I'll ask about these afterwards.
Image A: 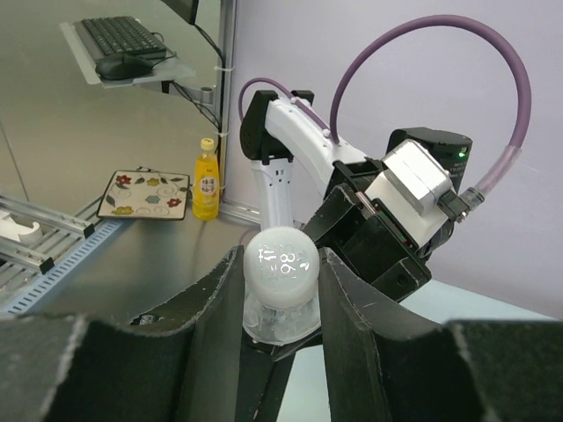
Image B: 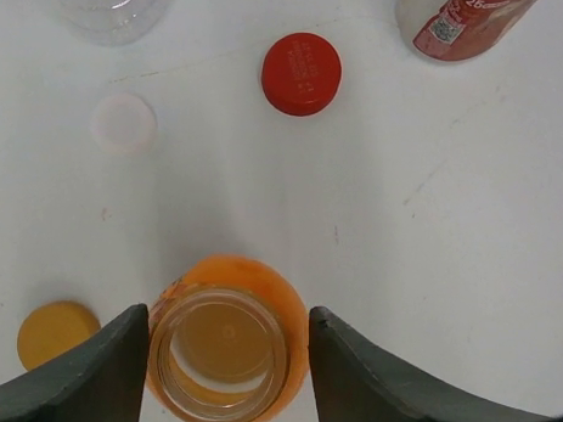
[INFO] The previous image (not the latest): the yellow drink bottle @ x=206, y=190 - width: 6 centimetres
